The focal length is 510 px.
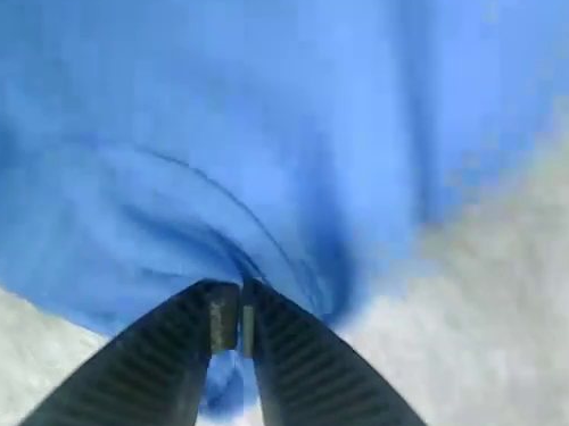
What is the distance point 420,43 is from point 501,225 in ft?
0.189

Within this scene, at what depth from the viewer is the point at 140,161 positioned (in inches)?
5.18

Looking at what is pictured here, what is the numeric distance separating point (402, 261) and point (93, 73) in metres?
0.097

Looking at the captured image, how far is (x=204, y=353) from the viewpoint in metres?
0.114

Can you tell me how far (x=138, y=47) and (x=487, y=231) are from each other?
0.336 ft

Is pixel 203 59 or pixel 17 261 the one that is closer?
pixel 203 59

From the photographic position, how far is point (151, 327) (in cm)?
10.9

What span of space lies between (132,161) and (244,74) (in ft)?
0.124

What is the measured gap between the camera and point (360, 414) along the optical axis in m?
0.087

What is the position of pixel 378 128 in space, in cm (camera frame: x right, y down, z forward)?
(2.3, -2.0, 12.4)

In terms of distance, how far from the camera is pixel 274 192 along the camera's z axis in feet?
0.444

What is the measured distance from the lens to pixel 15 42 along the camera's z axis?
116 mm

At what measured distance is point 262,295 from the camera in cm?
12.9

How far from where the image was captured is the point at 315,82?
119 mm

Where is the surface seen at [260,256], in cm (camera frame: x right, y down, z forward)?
(-0.7, 1.2, 14.5)

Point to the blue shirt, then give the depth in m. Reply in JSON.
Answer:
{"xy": [239, 135], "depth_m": 0.127}

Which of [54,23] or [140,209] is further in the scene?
[140,209]

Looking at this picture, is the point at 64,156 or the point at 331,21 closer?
the point at 331,21
